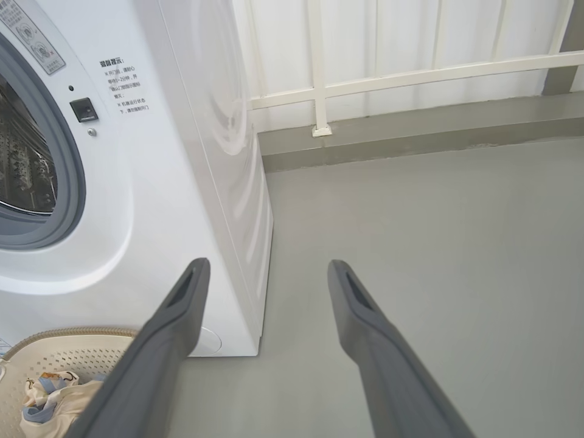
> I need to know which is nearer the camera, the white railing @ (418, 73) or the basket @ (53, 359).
basket
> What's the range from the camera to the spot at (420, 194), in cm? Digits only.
87.6
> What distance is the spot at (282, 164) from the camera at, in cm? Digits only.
107.8
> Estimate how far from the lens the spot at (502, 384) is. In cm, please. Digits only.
45.8
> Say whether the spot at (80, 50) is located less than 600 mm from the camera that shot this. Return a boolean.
True
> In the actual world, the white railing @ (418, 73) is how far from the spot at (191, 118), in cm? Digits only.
95.9
